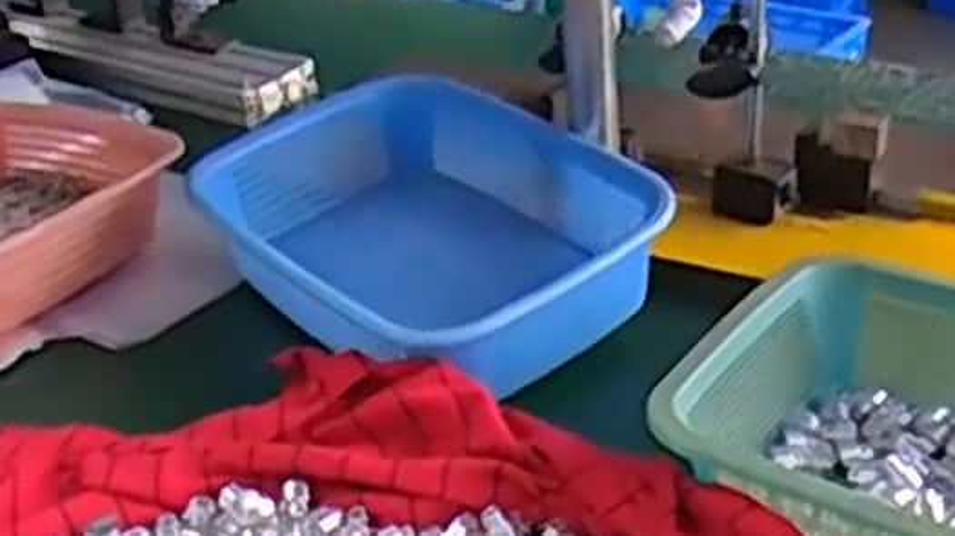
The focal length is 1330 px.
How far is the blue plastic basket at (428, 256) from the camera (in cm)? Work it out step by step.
Endpoints: (200, 158), (639, 310)
Physical size ≈ 29.4 cm
Size in pixels = sqrt((639 - 200)^2 + (310 - 158)^2) = 465 px
Depth = focal length * physical size / size in pixels = 1330 * 29.4 / 465 = 84.1 cm
